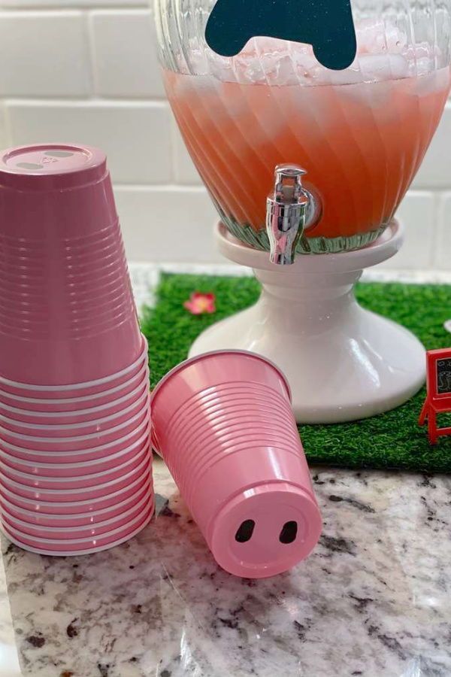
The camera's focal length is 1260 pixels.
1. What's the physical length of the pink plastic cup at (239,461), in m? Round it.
That's around 0.14 metres.
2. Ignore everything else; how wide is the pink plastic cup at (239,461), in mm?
roughly 79 millimetres
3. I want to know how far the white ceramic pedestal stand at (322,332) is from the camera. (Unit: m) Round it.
About 0.96 metres.
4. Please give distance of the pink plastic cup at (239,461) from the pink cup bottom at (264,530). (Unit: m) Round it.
About 0.04 metres.
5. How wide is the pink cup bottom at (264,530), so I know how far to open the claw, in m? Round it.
Approximately 0.07 metres.
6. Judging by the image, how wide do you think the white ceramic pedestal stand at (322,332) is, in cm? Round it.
Around 19 centimetres, I'd say.
